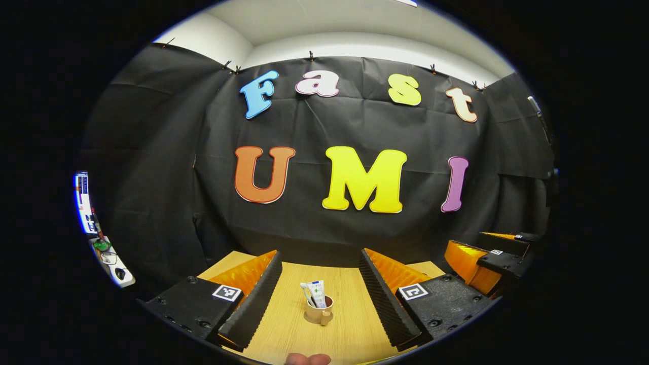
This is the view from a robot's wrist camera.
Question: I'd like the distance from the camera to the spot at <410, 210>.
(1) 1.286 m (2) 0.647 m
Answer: 2

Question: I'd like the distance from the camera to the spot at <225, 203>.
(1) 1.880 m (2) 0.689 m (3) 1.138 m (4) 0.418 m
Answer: 2

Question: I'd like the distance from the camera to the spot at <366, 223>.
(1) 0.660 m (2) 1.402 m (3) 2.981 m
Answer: 1

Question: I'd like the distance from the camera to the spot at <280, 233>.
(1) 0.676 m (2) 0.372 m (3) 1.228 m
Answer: 1

